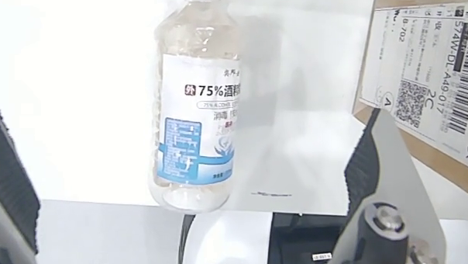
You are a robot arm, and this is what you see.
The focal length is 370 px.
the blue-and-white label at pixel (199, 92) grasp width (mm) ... 52
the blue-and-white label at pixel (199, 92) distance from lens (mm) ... 246
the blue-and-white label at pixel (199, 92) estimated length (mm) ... 88
